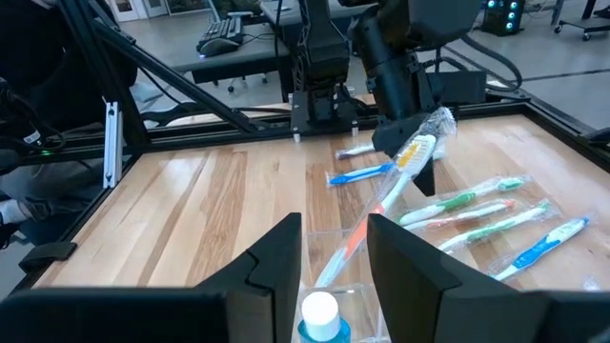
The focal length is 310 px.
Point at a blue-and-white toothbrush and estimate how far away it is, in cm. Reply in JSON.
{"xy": [562, 232], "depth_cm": 32.1}
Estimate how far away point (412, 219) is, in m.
0.367
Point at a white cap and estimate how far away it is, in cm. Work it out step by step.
Position in the image: (320, 306)
Opposite edges: (303, 319), (338, 314)
Size in pixels = √((338 - 303)² + (319 - 314)²) = 35 px
Real size ≈ 2.1 cm
Distance from the camera = focal length × real size / size in pixels = 310 × 2.1 / 35 = 18.6 cm
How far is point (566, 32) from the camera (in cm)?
379.3
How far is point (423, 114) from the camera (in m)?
0.269
